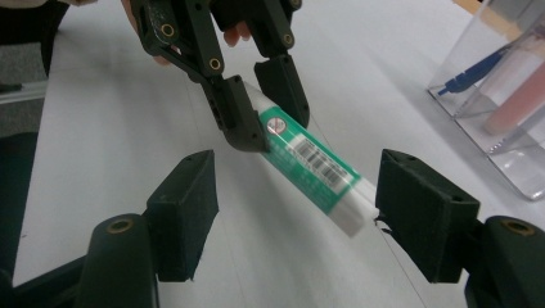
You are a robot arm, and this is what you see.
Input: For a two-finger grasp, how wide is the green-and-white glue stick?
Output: 23 millimetres
